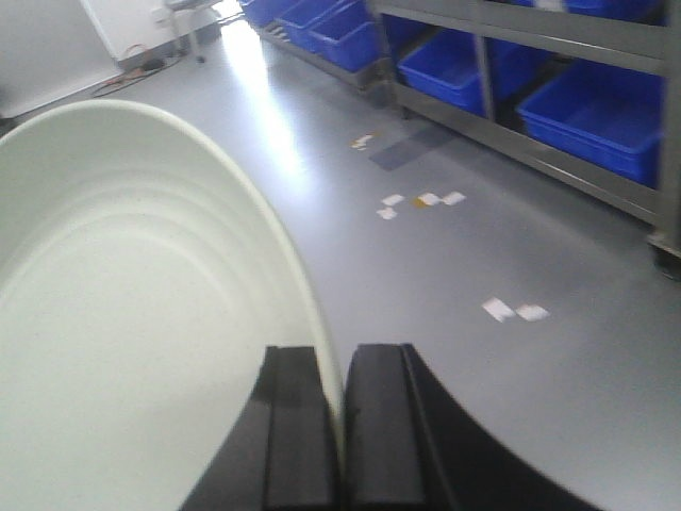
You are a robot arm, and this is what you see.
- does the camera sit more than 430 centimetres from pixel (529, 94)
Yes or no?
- No.
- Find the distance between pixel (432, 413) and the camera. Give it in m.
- Estimated at 0.087 metres.
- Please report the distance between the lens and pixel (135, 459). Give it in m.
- Maybe 0.172 metres.
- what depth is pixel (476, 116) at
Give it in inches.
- Approximately 69.0 inches.
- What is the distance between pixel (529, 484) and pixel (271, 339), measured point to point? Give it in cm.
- That's roughly 9.0 centimetres.
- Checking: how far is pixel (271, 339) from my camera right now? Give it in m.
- Looks like 0.148 metres.
